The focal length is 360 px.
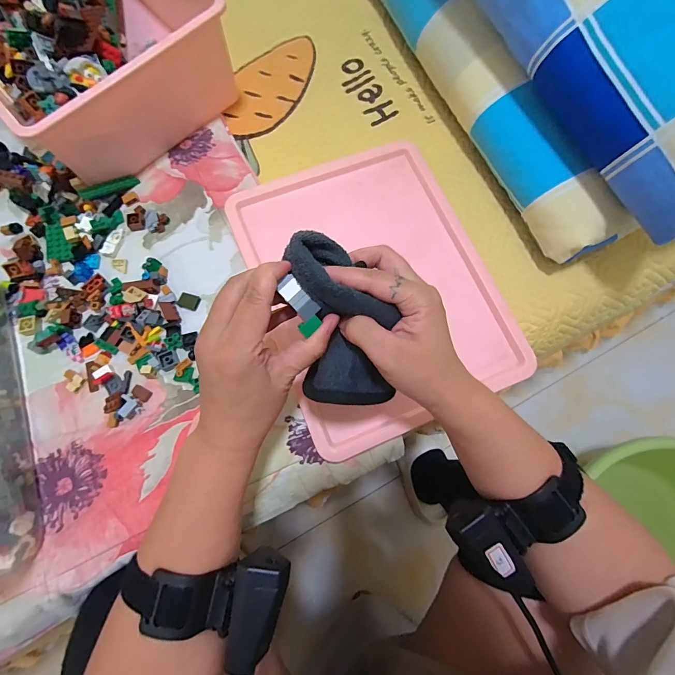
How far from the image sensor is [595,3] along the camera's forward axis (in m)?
0.294

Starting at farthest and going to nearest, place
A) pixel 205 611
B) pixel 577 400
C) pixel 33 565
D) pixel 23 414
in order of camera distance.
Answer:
pixel 577 400 → pixel 23 414 → pixel 33 565 → pixel 205 611

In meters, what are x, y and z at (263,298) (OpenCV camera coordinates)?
(-0.049, -0.025, 0.240)

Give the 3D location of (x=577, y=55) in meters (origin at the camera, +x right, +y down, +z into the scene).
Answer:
(0.205, -0.241, 0.310)

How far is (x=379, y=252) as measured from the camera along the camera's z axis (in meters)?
0.282

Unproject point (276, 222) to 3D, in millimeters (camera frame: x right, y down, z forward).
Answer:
(-69, -129, 407)

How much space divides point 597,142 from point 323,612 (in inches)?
33.27

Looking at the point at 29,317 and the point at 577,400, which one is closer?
the point at 29,317

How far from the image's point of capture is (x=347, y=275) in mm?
254

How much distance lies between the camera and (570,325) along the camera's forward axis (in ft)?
1.346

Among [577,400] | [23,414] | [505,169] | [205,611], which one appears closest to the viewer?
[205,611]

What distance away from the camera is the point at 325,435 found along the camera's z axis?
1.132 ft

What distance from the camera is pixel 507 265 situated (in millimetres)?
399

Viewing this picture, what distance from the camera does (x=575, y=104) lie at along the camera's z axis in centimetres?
33.0

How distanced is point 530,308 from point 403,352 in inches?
8.90

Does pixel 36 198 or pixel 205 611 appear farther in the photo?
pixel 36 198

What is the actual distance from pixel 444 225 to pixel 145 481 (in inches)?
15.70

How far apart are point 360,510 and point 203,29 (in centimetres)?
81.2

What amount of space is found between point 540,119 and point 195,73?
370 mm

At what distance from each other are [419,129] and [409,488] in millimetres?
650

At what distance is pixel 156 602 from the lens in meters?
0.230

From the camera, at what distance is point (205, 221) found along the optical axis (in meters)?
0.411
